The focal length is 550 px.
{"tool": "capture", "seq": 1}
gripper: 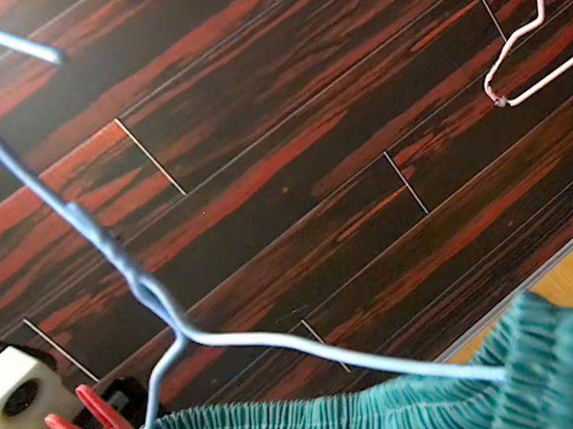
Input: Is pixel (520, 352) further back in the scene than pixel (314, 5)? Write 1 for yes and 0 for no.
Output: 0
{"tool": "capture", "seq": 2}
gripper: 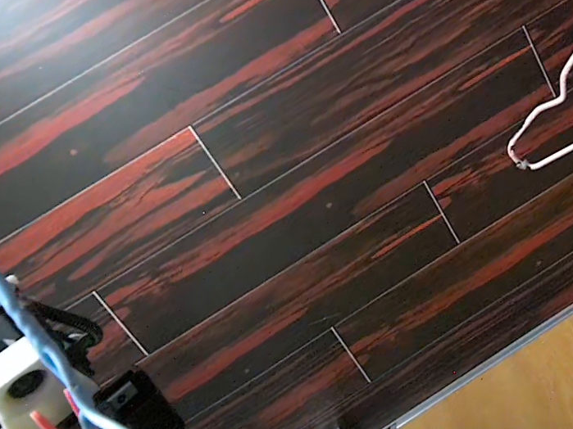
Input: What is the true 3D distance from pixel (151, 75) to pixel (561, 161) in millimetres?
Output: 577
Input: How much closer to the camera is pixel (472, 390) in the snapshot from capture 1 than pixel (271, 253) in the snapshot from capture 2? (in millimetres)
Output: 661
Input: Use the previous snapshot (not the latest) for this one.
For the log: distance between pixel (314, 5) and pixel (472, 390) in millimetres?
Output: 604
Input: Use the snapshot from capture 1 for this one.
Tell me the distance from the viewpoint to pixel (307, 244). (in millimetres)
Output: 805
